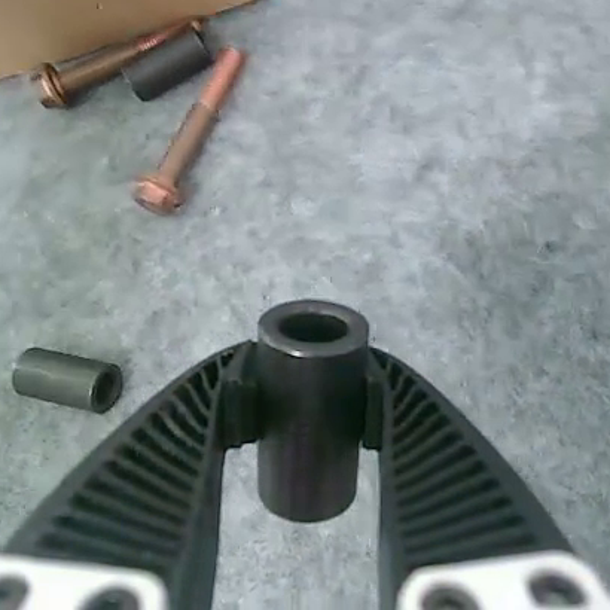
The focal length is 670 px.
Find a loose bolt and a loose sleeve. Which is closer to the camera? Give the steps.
Loose bolt: pixel (191, 130), depth ~ 26.5 cm
Loose sleeve: pixel (66, 378), depth ~ 23.6 cm
Compare the depths: 23.6 < 26.5
Closer to the camera: loose sleeve
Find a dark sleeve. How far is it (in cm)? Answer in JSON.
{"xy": [308, 417], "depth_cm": 11.8}
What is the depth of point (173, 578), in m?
0.078
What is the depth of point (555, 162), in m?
0.238
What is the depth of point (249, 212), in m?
0.257
